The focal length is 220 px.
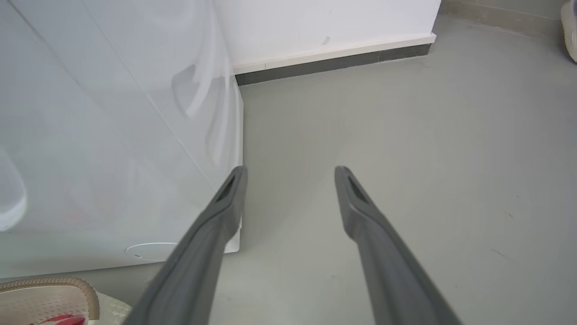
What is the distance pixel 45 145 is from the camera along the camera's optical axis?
0.533ft

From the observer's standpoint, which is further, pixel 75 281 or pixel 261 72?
pixel 261 72

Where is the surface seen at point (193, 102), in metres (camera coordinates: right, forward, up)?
(-0.133, 0.313, 0.081)

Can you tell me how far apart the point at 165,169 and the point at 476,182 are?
24.14 inches

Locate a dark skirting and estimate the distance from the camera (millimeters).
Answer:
(333, 63), 783 millimeters

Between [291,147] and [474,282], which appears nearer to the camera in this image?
[474,282]

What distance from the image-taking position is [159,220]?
0.28m

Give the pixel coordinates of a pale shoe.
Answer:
[569, 27]

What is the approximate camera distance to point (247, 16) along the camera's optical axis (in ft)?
2.13

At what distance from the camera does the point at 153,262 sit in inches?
17.84

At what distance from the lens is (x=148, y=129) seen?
0.647 ft

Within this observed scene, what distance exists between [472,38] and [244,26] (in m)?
0.86

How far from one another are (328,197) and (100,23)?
0.47 meters

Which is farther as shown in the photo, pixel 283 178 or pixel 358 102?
pixel 358 102

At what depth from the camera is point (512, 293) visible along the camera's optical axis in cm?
36.5

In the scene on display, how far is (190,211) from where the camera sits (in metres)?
0.28

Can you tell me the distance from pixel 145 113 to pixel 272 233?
361 millimetres

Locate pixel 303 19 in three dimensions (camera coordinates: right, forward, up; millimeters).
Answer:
(49, 667, 426)

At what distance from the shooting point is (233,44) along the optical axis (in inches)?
27.76
